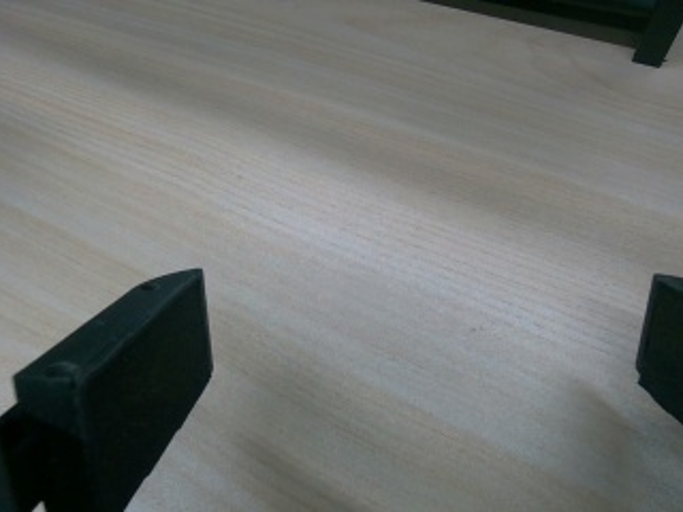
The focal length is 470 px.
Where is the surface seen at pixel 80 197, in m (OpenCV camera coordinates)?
(-0.082, -0.018, 0.153)

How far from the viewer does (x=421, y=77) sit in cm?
17.0

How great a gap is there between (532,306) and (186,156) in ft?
0.387

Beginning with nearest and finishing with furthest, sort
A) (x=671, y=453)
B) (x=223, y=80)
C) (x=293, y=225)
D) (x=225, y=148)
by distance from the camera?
(x=671, y=453)
(x=293, y=225)
(x=225, y=148)
(x=223, y=80)

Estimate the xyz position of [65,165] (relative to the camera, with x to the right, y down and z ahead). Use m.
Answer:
(-0.092, -0.030, 0.162)

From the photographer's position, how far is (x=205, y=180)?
0.495 ft

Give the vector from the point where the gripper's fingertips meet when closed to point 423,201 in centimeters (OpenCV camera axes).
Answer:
(0.6, -2.3, 2.5)

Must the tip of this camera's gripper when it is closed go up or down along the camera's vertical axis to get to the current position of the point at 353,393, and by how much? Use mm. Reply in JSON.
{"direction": "down", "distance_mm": 25}

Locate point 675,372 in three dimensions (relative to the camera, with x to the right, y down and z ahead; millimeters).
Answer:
(56, 20, 73)

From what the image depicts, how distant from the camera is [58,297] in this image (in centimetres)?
13.1

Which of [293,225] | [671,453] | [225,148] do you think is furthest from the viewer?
[225,148]

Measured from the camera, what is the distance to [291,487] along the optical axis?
97 millimetres

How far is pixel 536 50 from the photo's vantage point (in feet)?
0.567

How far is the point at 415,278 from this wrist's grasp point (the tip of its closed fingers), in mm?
11

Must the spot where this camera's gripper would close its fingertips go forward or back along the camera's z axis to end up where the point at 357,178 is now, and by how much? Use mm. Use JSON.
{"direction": "forward", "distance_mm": 33}

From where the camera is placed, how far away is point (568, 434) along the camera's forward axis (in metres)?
0.096

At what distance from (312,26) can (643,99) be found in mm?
132

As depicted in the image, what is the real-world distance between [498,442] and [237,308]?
0.071 meters

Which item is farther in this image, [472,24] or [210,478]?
[472,24]

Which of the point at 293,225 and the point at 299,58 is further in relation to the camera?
the point at 299,58

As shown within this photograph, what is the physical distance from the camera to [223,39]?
0.197m

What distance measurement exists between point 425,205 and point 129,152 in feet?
0.334

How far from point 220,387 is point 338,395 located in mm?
28

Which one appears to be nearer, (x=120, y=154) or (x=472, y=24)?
(x=120, y=154)

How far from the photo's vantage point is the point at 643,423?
9.5 cm

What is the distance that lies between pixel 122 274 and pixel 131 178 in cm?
3.8

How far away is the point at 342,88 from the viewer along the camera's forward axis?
171 millimetres
